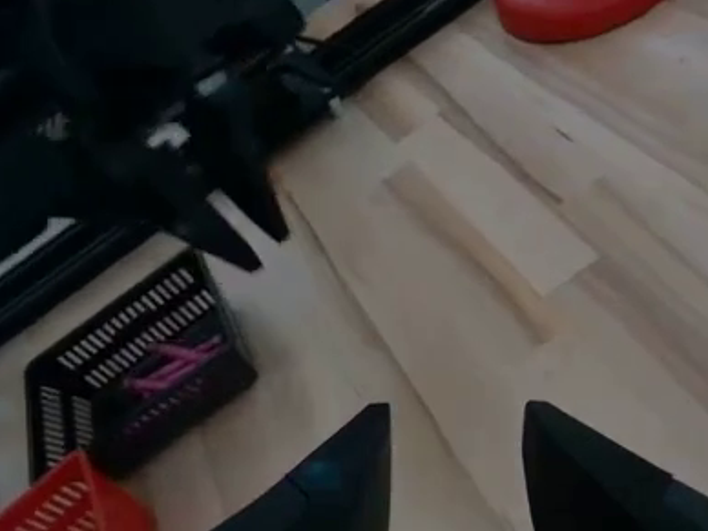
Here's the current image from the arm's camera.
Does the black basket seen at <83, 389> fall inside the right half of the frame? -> No
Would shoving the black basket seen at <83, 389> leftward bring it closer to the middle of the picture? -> No
